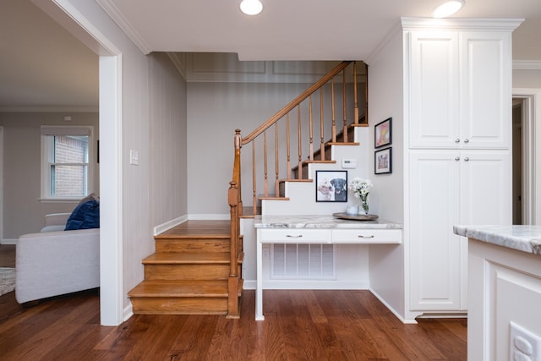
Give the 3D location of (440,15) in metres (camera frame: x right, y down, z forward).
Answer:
(1.33, -1.29, 2.07)

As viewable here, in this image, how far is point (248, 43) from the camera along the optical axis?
2.51 metres

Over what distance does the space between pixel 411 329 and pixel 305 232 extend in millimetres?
1083

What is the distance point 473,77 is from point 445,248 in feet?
4.64

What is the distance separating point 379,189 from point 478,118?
97 centimetres

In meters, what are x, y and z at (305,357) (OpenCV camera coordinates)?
(0.23, 1.13, 1.71)

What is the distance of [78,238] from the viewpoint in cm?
257

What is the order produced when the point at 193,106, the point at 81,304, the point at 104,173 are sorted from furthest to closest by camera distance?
the point at 193,106, the point at 81,304, the point at 104,173

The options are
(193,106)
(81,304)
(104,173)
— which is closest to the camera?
(104,173)

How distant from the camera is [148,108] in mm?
2643

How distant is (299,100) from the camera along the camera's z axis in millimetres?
2863

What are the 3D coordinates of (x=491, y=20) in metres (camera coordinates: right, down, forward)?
(1.77, -1.28, 2.13)

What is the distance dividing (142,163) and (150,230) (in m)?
0.69

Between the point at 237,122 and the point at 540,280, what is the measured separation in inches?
145

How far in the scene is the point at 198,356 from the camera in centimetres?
171

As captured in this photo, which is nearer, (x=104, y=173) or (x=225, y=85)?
(x=104, y=173)

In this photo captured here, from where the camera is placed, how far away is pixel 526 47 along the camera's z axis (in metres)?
2.61

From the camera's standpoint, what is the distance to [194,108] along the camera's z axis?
3.98m

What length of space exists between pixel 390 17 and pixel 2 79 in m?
4.93

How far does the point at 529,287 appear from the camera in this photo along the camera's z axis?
70cm

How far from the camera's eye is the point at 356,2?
1.93 m

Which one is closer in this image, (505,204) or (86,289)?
(505,204)

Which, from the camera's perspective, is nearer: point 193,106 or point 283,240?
point 283,240
